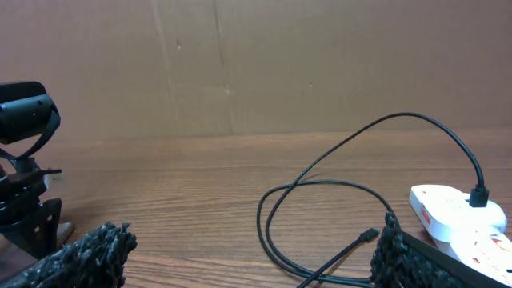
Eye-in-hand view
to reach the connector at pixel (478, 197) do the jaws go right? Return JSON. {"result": true}
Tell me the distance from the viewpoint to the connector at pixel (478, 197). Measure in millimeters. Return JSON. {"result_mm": 262}
